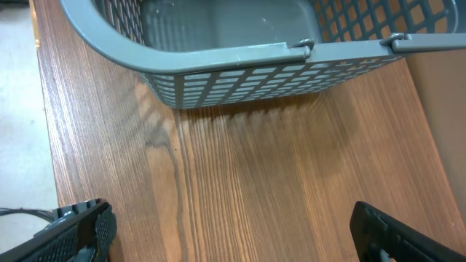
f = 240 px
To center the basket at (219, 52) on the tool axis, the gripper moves 10 millimeters to the left and 48 millimeters up.
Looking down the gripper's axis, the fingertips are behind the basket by 110 millimeters.
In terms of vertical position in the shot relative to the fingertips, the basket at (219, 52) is further up.
